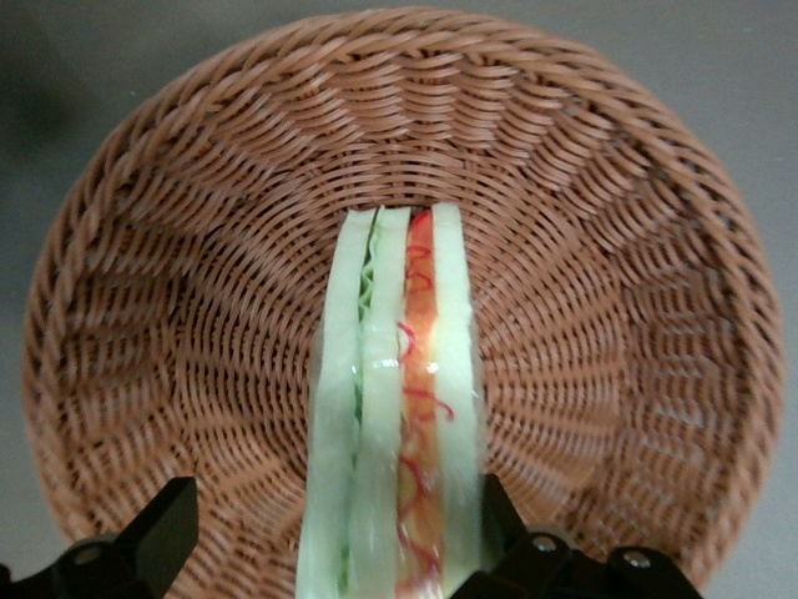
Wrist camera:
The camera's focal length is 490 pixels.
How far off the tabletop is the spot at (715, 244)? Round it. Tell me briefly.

It's 2 inches up.

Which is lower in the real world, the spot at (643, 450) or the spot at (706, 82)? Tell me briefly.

The spot at (706, 82) is lower.

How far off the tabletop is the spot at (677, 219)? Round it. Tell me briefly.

Its height is 2 inches.

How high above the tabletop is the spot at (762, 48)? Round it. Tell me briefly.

Its height is 0 inches.

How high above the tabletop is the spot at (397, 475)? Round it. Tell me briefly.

Its height is 4 inches.

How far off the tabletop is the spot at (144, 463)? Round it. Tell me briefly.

It's 1 inch up.

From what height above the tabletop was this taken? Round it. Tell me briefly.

It's 9 inches up.

